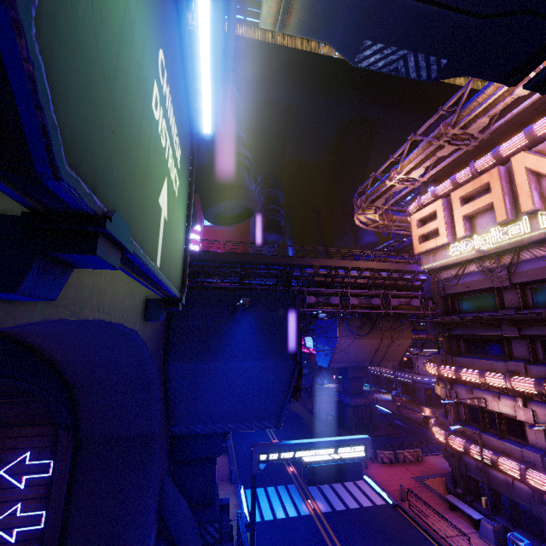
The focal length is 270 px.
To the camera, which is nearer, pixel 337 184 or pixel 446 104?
pixel 446 104

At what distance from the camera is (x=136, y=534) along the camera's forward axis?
8797mm

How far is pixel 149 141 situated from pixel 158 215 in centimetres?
118

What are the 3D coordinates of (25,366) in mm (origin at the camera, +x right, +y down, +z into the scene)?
(-5723, 2157, 6305)

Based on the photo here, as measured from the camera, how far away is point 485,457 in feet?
54.7

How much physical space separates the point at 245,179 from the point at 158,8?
27.3ft

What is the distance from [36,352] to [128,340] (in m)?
2.38

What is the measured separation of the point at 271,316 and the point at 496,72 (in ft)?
29.4

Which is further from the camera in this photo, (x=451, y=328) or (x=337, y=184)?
(x=337, y=184)

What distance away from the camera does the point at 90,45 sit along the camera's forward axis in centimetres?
203

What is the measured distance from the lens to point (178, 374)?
10078 mm

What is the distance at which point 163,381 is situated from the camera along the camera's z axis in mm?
9695

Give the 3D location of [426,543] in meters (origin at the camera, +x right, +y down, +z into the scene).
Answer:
(8.96, 15.77, 15.89)

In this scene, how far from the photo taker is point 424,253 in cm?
2198

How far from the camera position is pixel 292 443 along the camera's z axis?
11477mm

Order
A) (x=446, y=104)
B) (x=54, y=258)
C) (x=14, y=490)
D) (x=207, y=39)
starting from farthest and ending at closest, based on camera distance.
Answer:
(x=446, y=104) → (x=14, y=490) → (x=207, y=39) → (x=54, y=258)

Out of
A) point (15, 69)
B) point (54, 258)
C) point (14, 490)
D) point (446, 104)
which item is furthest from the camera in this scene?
point (446, 104)

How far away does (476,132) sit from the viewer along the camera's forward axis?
16594 millimetres

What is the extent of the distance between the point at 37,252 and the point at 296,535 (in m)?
21.9

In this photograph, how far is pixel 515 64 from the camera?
3973 millimetres

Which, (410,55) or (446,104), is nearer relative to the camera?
(410,55)

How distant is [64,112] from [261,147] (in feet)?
255

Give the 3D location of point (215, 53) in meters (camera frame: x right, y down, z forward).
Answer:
(-1.32, -5.02, 6.24)
